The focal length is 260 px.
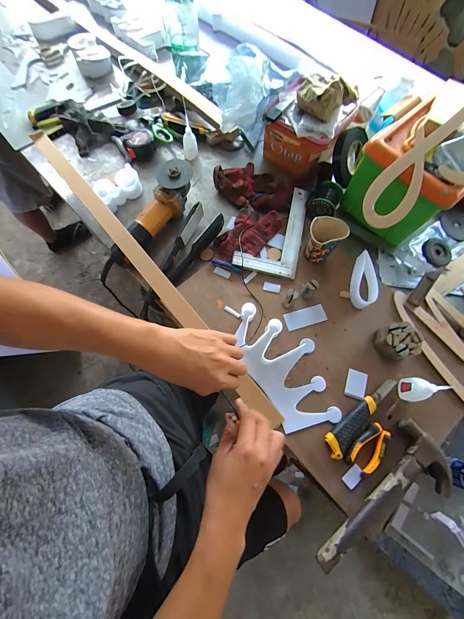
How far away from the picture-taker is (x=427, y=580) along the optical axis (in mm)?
575

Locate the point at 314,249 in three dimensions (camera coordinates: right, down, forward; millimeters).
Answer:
(183, -131, 569)

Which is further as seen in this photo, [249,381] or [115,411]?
[249,381]

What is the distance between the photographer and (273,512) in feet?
1.890

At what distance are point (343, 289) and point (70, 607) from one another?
2.070 feet

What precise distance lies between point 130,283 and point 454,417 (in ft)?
4.638

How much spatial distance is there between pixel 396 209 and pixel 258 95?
0.395 meters

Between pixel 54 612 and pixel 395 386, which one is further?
pixel 395 386

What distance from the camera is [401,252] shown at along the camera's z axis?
25.01 inches

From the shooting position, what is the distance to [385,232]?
0.637 metres

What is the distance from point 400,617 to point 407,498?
0.835 metres

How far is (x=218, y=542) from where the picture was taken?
30.0cm

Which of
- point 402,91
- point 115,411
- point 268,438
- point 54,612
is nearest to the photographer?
point 54,612

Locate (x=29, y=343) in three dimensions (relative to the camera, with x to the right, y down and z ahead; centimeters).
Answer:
(-24.2, 4.1, 30.8)

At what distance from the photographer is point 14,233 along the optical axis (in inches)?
56.93

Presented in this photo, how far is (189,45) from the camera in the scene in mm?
839

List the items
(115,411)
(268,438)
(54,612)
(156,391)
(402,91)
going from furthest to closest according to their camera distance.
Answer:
(402,91) > (156,391) > (115,411) > (268,438) > (54,612)

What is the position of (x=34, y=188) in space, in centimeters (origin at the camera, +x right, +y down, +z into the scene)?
(-77.2, -47.1, 100.6)

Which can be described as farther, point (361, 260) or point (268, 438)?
point (361, 260)

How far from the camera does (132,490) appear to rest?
1.082 feet

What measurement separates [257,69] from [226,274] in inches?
18.03

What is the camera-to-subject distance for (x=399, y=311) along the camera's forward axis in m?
0.575

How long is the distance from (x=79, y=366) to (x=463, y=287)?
1.476 meters
